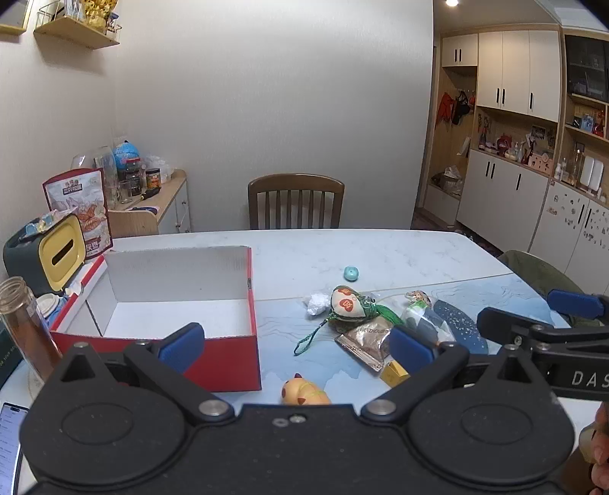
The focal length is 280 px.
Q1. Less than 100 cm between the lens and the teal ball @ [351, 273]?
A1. yes

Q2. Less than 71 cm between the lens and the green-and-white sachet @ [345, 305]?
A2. yes

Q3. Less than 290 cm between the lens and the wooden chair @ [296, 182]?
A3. yes

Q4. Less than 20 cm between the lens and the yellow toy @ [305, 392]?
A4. no

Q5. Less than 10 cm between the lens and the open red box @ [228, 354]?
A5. no

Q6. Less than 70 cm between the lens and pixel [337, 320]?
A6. yes

